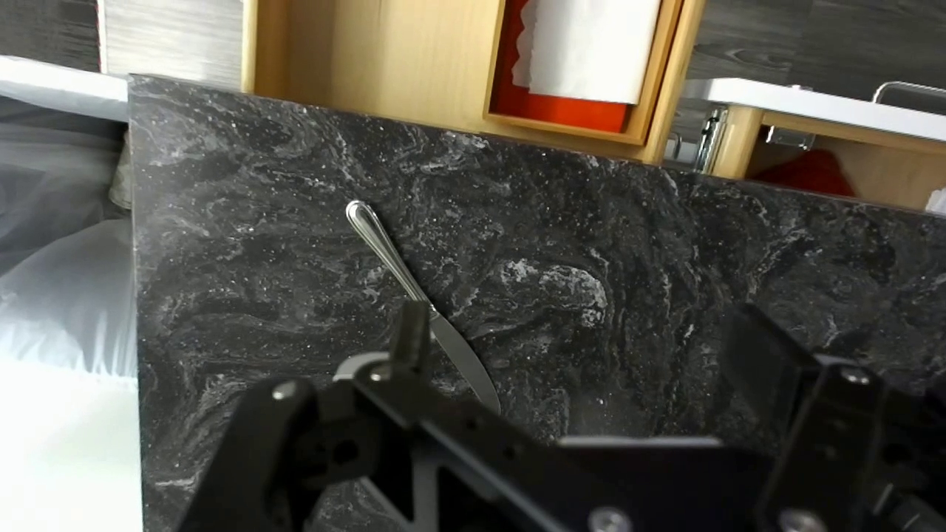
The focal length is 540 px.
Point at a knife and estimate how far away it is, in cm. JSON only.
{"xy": [392, 258], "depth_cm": 43.7}
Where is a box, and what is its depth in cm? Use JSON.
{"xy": [561, 125], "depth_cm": 51.0}
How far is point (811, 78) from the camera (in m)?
1.211
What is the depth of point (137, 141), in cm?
42.0
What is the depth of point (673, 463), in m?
0.092
